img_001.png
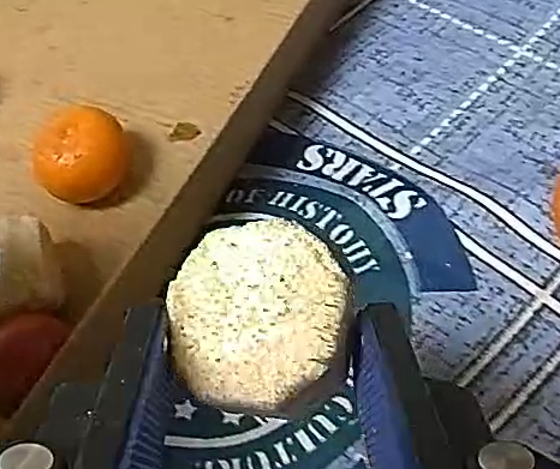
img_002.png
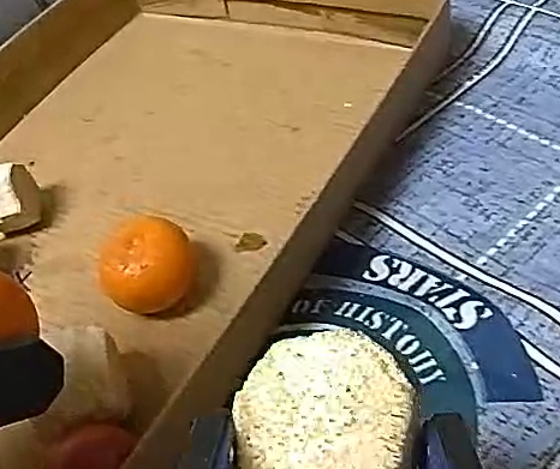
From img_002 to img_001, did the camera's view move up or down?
Down
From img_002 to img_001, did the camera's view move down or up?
Down
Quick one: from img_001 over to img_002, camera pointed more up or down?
Up
